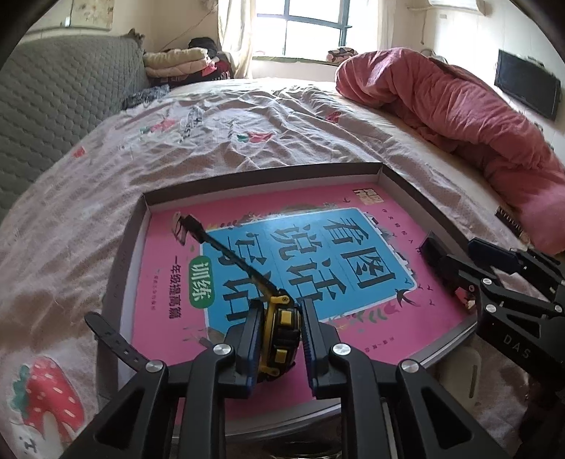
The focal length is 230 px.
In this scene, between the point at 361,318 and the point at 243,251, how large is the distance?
10.8cm

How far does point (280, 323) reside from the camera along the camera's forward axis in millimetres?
93

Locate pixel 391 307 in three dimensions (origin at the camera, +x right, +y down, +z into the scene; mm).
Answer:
(82, 58, 148)

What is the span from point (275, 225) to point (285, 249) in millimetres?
32

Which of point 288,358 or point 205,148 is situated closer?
point 288,358

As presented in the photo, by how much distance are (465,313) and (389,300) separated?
0.08 m

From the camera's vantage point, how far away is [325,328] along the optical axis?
81mm

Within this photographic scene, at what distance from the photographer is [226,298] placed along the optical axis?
0.499 feet

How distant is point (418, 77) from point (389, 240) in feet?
2.37

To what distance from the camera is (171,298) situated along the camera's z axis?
14.9 centimetres

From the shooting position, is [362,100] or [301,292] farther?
[362,100]

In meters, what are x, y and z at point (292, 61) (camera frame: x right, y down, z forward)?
(0.111, -2.101, 2.222)

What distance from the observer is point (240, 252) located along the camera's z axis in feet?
0.61

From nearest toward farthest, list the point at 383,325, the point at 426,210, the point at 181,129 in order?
the point at 383,325 < the point at 426,210 < the point at 181,129

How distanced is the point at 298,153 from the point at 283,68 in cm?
267.1

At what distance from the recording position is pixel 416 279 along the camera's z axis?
0.548ft

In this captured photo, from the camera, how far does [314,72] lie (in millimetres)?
2351

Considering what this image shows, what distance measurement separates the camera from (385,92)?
0.66 meters

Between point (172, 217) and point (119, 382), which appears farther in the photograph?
point (172, 217)

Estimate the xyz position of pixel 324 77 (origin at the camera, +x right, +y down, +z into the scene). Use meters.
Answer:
(0.529, -1.986, 2.409)

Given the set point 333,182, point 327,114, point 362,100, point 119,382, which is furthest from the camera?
point 362,100

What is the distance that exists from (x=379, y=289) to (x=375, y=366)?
108 mm

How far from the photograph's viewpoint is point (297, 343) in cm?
9.1
